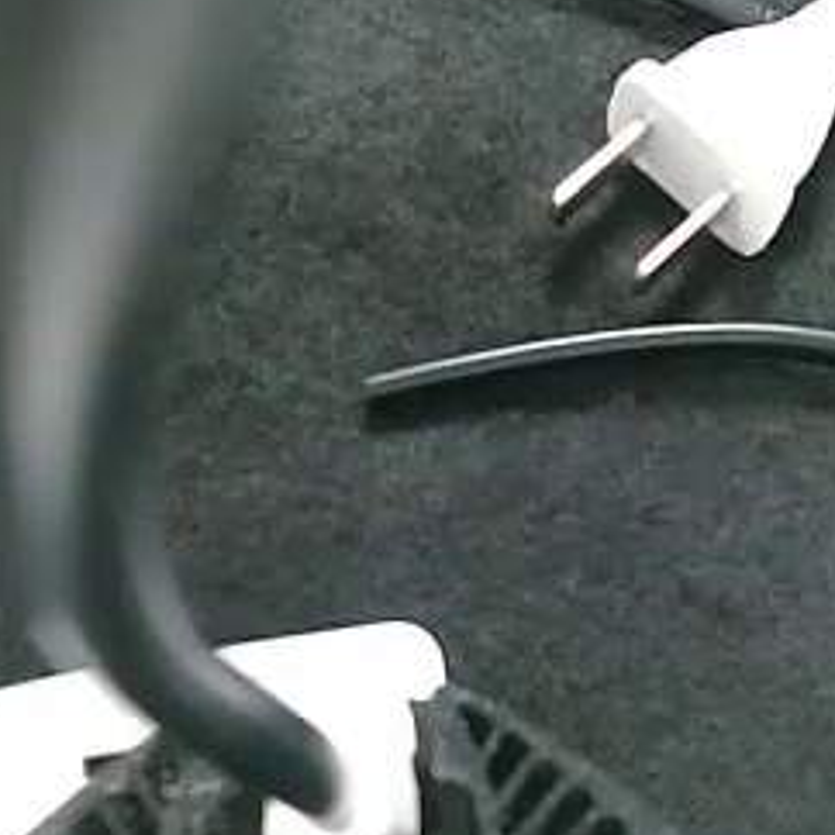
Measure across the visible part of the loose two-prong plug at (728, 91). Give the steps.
Actual size ≈ 1.9 cm
Endpoints: (675, 55), (818, 152)
Size in the image = sqrt((818 - 675)^2 + (152 - 55)^2) = 173 px
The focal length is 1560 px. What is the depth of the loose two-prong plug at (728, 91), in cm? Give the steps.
Depth = focal length * actual size / size in the image = 1560 * 1.9 / 173 = 17.1 cm
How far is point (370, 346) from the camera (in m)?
0.18
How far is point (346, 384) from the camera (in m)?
0.18
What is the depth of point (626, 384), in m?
0.18
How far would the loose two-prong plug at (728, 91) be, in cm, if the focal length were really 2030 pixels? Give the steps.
Depth = focal length * actual size / size in the image = 2030 * 1.9 / 173 = 22.3 cm
